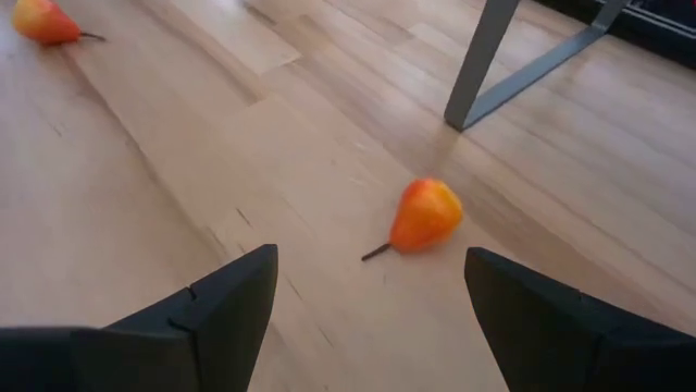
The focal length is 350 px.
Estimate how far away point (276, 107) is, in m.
0.23
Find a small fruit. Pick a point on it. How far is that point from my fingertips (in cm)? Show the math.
Where the fingertips would meet: pixel (380, 259), depth ≈ 10.9 cm
Small fruit: pixel (427, 213), depth ≈ 15.5 cm
Ahead = object depth − fingertip depth = 15.5 − 10.9 = 4.6 cm
Right of the fingertips ≈ 2.6 cm
Down from the fingertips ≈ -1.2 cm
Distance = √(ahead² + right² + down²) = √(4.6² + 2.6² + (-1.2)²) = 5.4 cm
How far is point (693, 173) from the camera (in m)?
0.22
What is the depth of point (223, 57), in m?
0.26
